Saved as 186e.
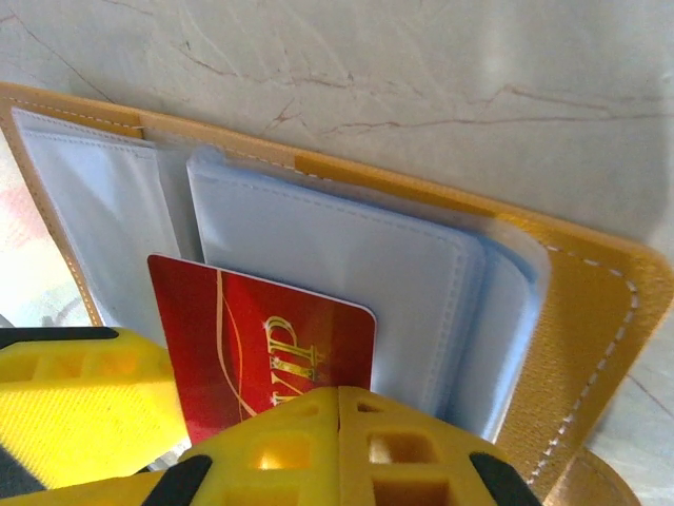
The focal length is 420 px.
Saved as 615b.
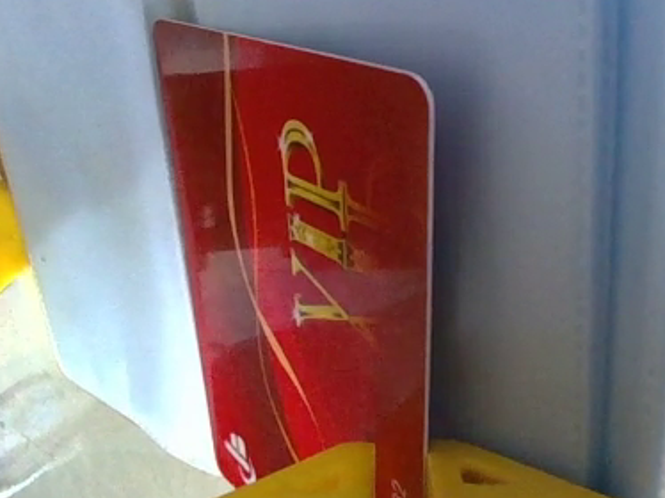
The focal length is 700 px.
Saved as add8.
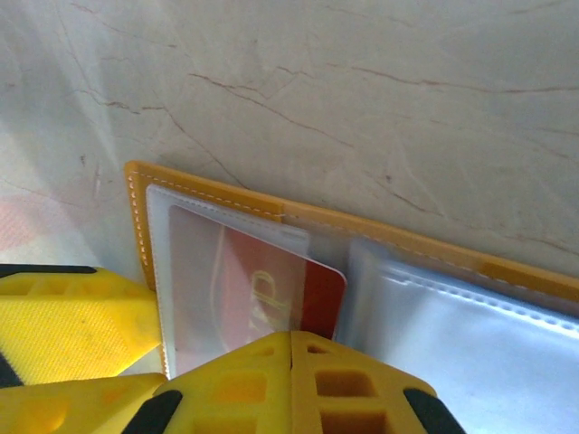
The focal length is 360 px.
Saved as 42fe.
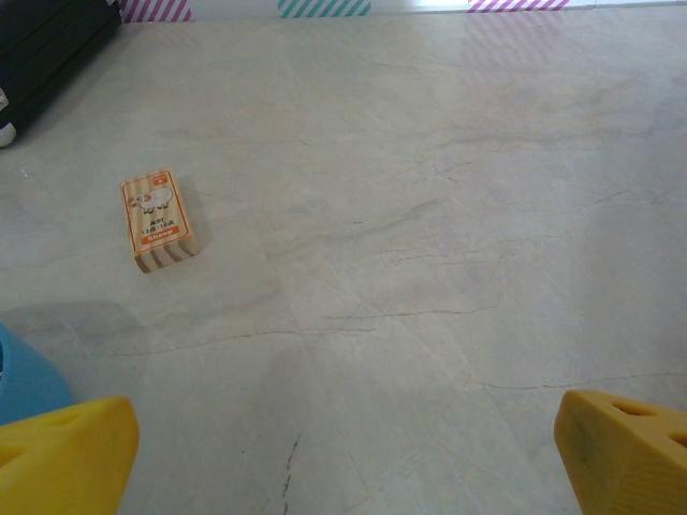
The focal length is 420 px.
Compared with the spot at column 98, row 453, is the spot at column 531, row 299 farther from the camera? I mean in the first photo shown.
No.

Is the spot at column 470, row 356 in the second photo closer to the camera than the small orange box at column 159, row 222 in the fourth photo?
Yes.

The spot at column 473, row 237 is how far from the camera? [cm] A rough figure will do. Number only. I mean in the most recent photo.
21

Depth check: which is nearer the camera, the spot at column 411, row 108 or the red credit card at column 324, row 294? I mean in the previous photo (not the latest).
spot at column 411, row 108

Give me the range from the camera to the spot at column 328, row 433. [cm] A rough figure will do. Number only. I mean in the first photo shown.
7

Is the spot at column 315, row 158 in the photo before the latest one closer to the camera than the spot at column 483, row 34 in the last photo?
Yes.

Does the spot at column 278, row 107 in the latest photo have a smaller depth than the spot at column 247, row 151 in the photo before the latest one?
No.

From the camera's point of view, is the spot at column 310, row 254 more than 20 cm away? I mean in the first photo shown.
No.

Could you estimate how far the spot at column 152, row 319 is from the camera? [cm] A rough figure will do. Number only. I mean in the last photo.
19

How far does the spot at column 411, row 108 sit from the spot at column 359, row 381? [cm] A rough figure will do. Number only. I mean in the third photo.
5

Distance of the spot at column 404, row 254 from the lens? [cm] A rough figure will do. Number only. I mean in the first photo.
7

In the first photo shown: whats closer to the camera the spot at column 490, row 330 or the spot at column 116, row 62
spot at column 490, row 330

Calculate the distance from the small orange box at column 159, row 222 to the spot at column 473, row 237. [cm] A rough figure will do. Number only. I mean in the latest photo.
16

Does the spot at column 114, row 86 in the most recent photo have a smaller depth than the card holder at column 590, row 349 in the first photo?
No.

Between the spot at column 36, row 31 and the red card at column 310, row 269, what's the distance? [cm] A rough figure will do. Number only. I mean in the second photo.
7

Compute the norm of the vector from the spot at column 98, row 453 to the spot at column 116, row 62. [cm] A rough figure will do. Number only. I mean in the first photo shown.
10

